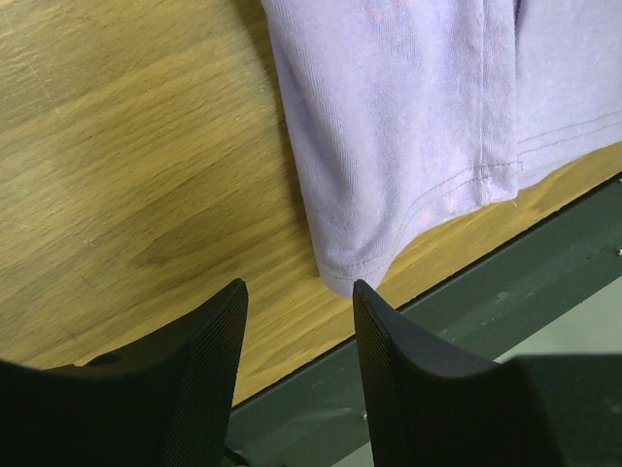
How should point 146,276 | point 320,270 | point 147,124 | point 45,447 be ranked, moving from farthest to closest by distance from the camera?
point 320,270 → point 146,276 → point 147,124 → point 45,447

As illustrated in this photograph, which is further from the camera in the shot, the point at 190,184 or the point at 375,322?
the point at 190,184

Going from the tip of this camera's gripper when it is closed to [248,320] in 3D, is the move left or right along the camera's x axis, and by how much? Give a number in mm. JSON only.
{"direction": "left", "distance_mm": 25}

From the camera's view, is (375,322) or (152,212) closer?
(375,322)

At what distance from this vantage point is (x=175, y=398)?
0.073 meters

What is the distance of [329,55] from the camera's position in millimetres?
117

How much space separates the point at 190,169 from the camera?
0.131m

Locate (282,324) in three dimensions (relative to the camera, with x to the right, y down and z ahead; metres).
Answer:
(-0.016, 0.043, 0.191)

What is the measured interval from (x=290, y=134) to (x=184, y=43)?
0.043 m

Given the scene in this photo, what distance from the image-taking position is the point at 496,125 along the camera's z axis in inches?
6.45

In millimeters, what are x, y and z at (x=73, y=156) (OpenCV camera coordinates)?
(-72, -25, 113)

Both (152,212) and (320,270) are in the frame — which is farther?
(320,270)

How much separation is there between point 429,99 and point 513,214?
0.110 m

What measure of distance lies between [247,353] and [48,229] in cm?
10.7

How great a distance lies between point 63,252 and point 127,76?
0.063 m

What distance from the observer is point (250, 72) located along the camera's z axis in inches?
4.80

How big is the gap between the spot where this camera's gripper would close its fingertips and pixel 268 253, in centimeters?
2.3

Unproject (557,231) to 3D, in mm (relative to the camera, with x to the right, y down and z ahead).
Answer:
(164, -5, 253)

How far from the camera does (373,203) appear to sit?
5.89 inches

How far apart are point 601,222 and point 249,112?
27.2 centimetres

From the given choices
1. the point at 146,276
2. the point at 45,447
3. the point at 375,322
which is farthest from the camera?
the point at 146,276

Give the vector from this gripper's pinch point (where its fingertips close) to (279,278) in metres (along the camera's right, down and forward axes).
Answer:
(-0.009, 0.000, 0.025)

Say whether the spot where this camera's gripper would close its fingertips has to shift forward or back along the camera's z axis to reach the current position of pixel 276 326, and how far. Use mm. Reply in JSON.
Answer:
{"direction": "forward", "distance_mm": 41}

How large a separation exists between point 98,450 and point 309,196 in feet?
0.351

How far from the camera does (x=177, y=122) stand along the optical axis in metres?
0.121

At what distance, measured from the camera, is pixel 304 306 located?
0.627 feet

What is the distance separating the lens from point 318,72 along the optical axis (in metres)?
0.117
